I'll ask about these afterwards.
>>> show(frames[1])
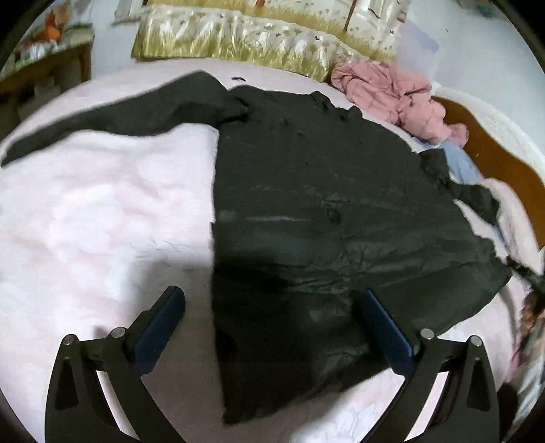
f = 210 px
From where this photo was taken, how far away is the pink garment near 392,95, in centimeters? Roughly 81.6 centimetres
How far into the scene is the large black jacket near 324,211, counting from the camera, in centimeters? Roughly 18.4 centimetres
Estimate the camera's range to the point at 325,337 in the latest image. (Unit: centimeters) Roughly 10.9 centimetres
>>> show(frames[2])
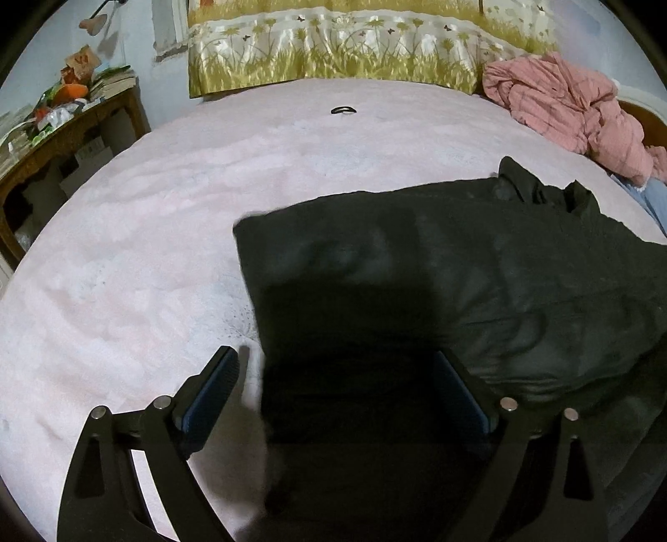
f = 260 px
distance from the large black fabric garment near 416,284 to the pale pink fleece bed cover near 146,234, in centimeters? Roughly 24.3 centimetres
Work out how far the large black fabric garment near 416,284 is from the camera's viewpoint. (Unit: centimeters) Roughly 11.7 centimetres
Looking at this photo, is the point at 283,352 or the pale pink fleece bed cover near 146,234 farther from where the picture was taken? The pale pink fleece bed cover near 146,234
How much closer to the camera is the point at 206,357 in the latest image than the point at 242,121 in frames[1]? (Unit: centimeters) 15.7 centimetres
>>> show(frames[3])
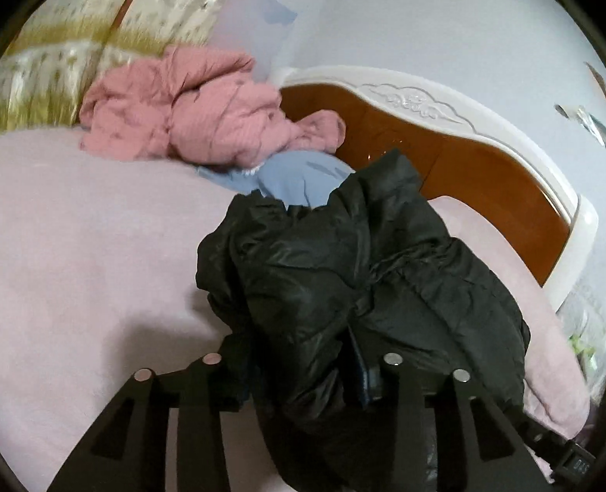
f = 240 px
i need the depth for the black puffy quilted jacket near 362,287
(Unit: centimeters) Roughly 11.5 centimetres
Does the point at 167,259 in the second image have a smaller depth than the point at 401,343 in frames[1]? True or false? False
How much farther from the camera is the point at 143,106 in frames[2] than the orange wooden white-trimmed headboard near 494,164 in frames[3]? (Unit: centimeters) 33.1 centimetres
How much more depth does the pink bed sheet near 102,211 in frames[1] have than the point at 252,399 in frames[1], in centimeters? Roughly 5.1 centimetres
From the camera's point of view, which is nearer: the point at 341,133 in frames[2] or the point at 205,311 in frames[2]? The point at 205,311 in frames[2]
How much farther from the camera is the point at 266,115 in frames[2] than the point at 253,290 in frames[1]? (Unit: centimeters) 31.2 centimetres
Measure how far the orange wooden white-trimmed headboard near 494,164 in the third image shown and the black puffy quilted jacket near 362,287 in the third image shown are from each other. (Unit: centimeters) Roughly 69.1 centimetres
